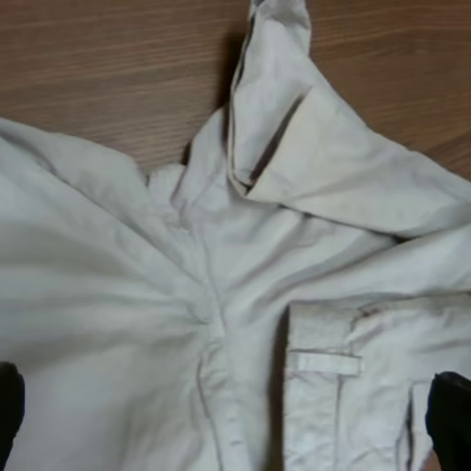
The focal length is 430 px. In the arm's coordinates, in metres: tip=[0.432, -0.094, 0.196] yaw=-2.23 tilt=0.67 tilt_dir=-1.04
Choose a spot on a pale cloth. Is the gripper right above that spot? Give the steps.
Pale cloth: pixel (1, 247)
Going straight down, the gripper lands at: (141, 330)
Gap right in the picture ~ -0.090 m
Gap up in the picture ~ 0.051 m
Picture right, in the arm's axes = (cos(yaw), sin(yaw)) = (cos(-2.23), sin(-2.23)) = (-0.612, -0.790)
Picture up, in the arm's axes = (-sin(yaw), cos(yaw)) = (0.790, -0.612)
Move = gap right * picture right + gap up * picture up = -0.090 * (-0.612, -0.790) + 0.051 * (0.790, -0.612) = (0.095, 0.040) m
New position = tip + move = (0.432, -0.094) + (0.095, 0.040) = (0.527, -0.054) m
Length of the move = sqrt(0.095**2 + 0.040**2) = 0.103 m
Lined up (within 0.02 m)? 0.103 >= 0.02, so no
